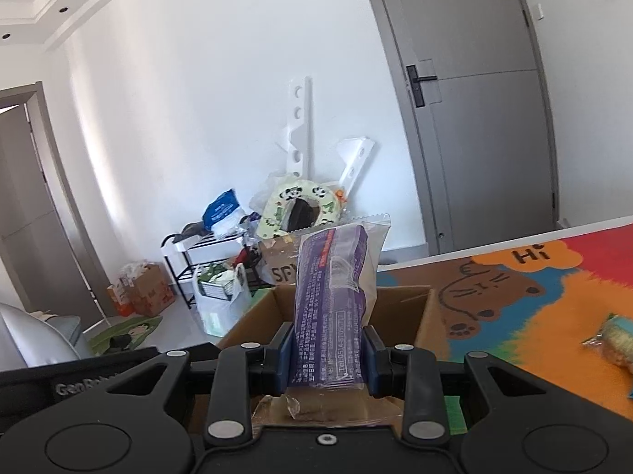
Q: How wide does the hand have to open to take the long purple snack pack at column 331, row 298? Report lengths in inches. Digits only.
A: 1.1
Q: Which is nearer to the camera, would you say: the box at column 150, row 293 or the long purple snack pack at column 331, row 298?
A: long purple snack pack
